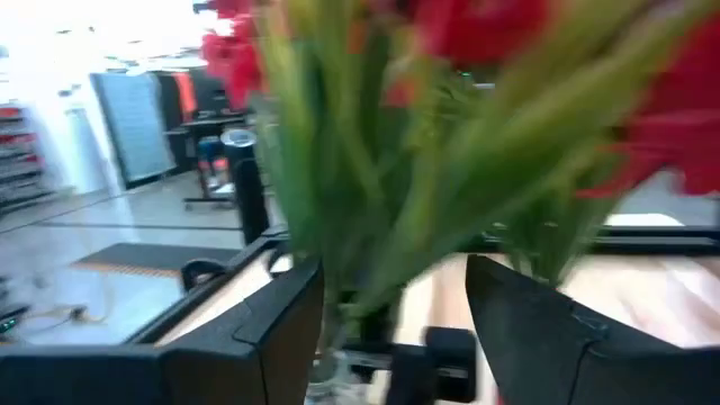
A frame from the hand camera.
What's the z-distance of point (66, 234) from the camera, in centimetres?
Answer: The depth is 366.0 cm.
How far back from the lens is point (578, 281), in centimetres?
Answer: Around 47.8 cm.
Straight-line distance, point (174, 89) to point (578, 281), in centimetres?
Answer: About 577.4 cm.
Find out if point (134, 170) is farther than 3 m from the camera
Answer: yes
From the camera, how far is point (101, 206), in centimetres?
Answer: That's 462.3 cm.
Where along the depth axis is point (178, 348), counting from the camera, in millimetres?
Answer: I'd estimate 38 mm.
